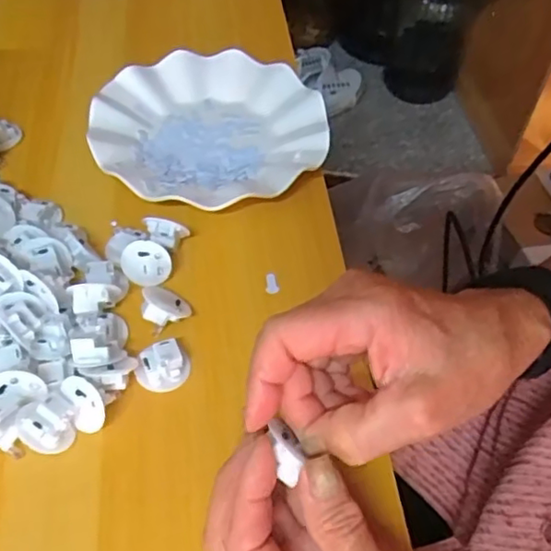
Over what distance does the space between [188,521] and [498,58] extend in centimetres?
109.7

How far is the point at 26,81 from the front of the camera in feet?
1.887

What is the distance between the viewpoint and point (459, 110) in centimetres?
132.8

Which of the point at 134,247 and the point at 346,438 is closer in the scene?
the point at 346,438

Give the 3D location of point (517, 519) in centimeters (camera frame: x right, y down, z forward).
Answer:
(14.1, 14.2, 35.4)

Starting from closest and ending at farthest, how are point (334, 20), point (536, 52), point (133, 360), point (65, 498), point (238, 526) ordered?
point (238, 526) → point (65, 498) → point (133, 360) → point (536, 52) → point (334, 20)

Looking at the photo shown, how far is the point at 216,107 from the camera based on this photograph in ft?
1.730

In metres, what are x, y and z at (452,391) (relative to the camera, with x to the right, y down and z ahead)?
(0.073, 0.047, 0.250)

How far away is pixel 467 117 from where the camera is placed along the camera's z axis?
1265 mm

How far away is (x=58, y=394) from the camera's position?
33.8 centimetres

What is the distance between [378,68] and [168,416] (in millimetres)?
1193

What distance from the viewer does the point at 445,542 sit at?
43.6 centimetres

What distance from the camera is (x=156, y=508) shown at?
1.054ft

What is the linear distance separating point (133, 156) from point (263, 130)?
111mm

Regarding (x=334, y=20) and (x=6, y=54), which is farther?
(x=334, y=20)

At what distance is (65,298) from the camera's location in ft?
1.254

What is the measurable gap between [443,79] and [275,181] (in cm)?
100.1

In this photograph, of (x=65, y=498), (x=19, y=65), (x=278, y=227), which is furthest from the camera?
(x=19, y=65)

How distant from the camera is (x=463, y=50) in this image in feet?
4.135

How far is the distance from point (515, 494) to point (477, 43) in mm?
1047

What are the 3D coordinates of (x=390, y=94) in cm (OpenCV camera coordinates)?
(25.2, -39.8, 135.5)

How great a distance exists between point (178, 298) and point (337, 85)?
3.316 feet

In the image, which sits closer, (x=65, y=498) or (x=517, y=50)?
(x=65, y=498)
